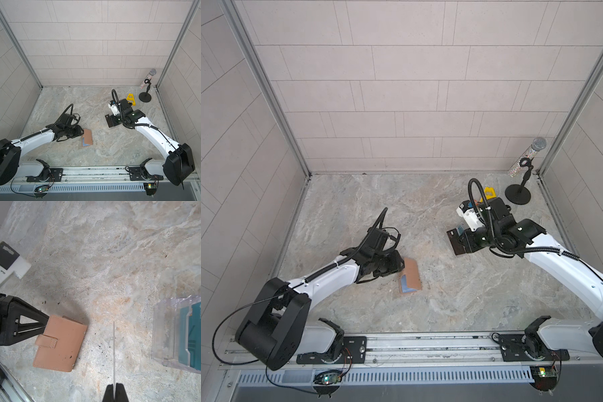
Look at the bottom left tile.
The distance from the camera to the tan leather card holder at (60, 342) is 25.7 centimetres.
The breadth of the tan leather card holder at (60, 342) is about 9.1 centimetres.
